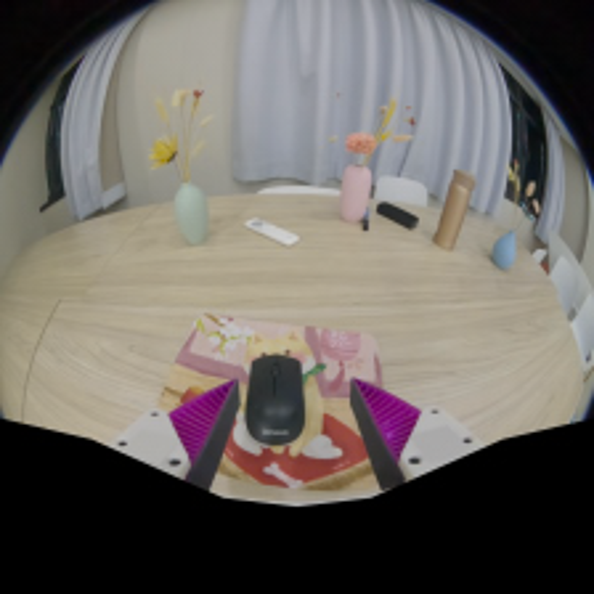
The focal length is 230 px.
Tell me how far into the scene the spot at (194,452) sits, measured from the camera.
8 centimetres.
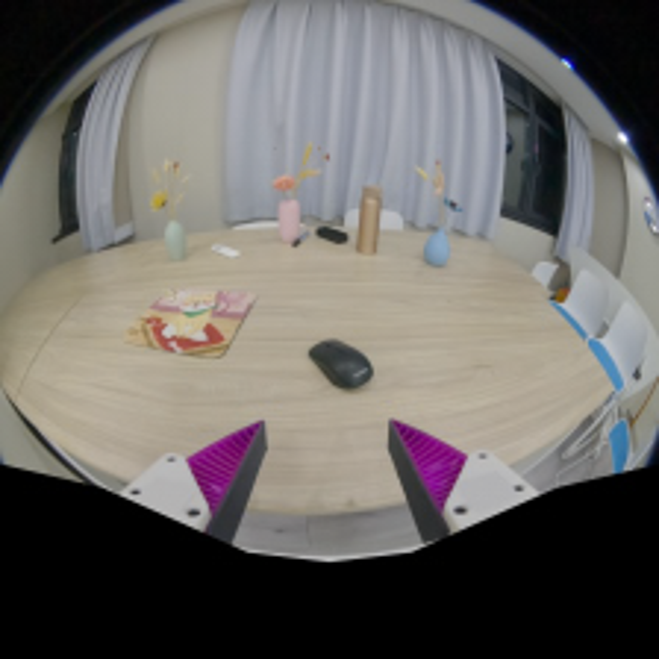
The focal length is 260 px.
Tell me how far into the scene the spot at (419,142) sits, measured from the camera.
111 centimetres.
